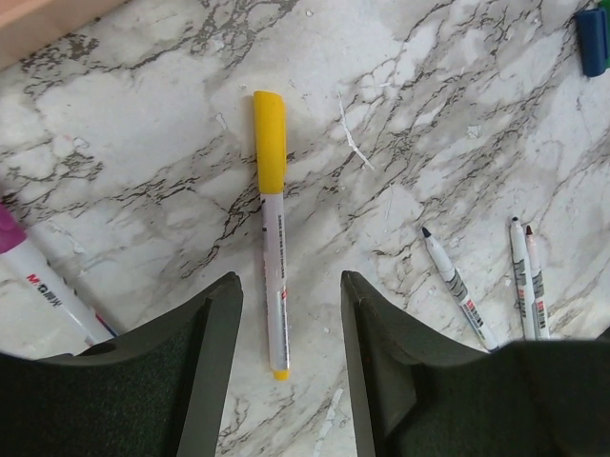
Pulling the purple cap at (13, 235) toward the side edge of the photo it's closest to: left or right?
Left.
From the camera's view, is it false that the dark blue cap at (592, 21) is to the left of the gripper?
Yes.
Reading the image from left to right, which do you come to first, the purple cap at (13, 235) or the yellow cap at (270, 111)?
The purple cap.
If a sonar at the camera pinged, whose echo would come back first, the purple cap at (13, 235) or the dark blue cap at (592, 21)?
The purple cap.
If the yellow cap at (270, 111) is ranked as more distant from the camera than the dark blue cap at (592, 21), is that ranking wrong or correct?
Wrong.
If the dark blue cap at (592, 21) is nudged a bit to the left in the camera view, does the horizontal gap between it and the yellow cap at (270, 111) shrink?
Yes.
